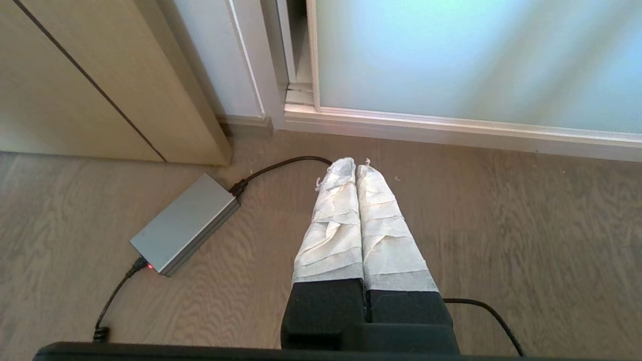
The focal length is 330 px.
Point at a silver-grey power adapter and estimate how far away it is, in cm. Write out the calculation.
Pixel: (172, 236)
Opposite edges: (148, 260), (222, 186)
Apparent size = sqrt((222 - 148)^2 + (260 - 186)^2) = 105 px
Actual size ≈ 21.7 cm
Depth = focal length * actual size / apparent size = 330 * 21.7 / 105 = 68.2 cm
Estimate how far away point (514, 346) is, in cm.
64.4
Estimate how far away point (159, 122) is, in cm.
63.5
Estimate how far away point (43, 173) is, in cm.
83.4
